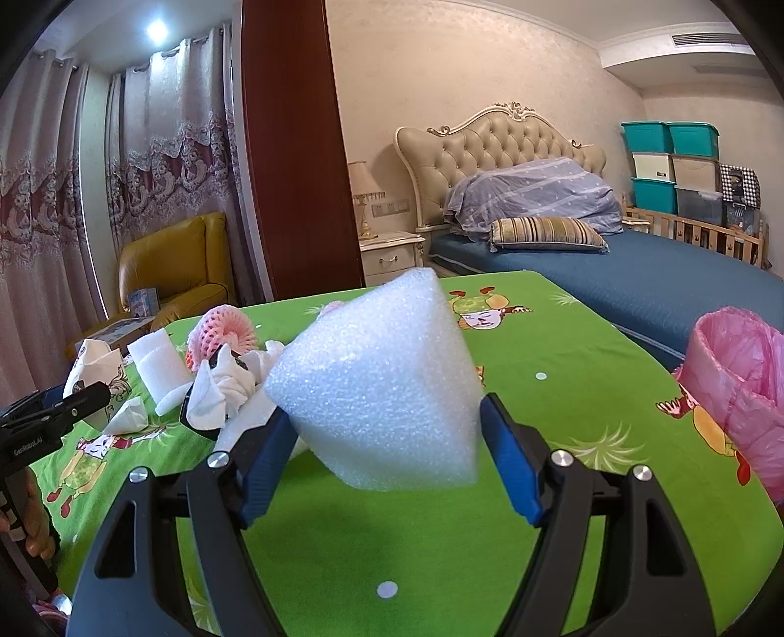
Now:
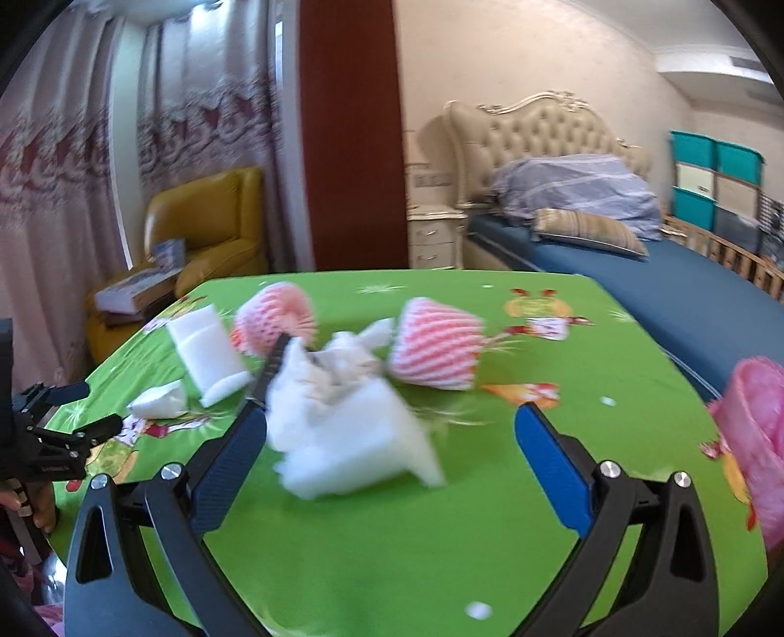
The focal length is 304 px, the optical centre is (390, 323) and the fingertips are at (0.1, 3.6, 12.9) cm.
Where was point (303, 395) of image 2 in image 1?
[224, 385]
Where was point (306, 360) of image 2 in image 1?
[230, 360]
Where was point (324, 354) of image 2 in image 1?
[249, 356]
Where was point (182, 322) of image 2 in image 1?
[138, 345]
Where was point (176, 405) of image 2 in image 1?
[138, 419]
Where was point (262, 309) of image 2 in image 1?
[205, 329]
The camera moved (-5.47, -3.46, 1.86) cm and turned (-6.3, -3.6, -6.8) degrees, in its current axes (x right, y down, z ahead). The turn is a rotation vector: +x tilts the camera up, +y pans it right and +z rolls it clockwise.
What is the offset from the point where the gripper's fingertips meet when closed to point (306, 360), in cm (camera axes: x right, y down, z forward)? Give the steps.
Same point in image 1: (230, 360)
Lens distortion: too large to triangulate
Depth by eye ≈ 20.4 cm
Right of the camera ≈ -5.8 cm
Down from the camera ≈ 2.6 cm
From the fingertips = (right, down, depth) − fingertips = (-5.8, 2.6, 20.4) − (0.1, 3.6, 12.9) = (-5.9, -1.0, 7.5) cm
Would the fingertips close on that exact spot? no
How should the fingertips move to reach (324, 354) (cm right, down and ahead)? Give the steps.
Same point in image 1: (249, 356)
Lens distortion: too large to triangulate
Depth by eye ≈ 22.7 cm
Right of the camera = (x − centre x) × depth ÷ focal length = (324 − 390) × 22.7 ÷ 304 = -4.9 cm
Down from the camera = (y − centre y) × depth ÷ focal length = (354 − 323) × 22.7 ÷ 304 = 2.3 cm
From the fingertips = (right, down, depth) − fingertips = (-4.9, 2.3, 22.7) − (0.1, 3.6, 12.9) = (-5.0, -1.3, 9.8) cm
Would the fingertips close on that exact spot? no
